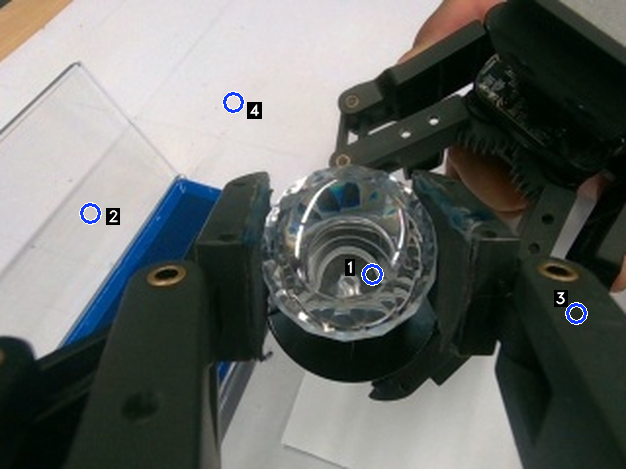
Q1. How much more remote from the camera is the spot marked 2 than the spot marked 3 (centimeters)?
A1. 20.9

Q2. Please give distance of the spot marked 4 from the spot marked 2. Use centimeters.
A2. 13.2

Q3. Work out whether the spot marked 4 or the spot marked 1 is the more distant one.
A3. spot marked 4

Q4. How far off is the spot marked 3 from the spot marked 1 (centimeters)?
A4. 4.3

